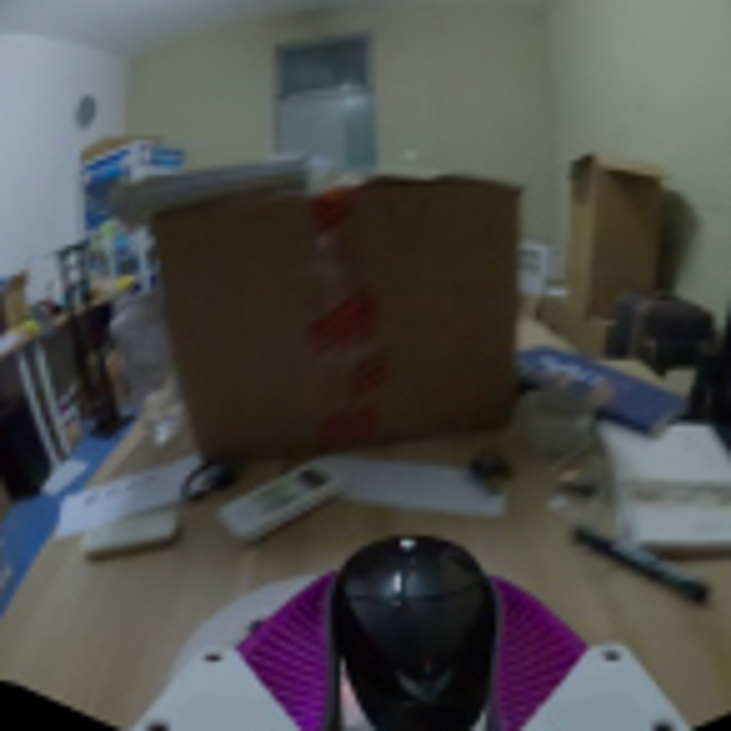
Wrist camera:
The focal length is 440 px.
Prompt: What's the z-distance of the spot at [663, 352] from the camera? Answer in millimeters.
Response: about 1457 millimeters

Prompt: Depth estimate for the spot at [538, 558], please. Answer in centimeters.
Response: about 33 centimeters

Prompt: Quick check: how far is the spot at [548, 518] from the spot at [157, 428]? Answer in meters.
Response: about 0.55 meters

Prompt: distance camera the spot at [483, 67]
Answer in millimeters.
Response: about 3015 millimeters

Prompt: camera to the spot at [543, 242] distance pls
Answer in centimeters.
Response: about 348 centimeters

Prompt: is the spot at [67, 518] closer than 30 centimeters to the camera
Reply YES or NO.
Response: NO

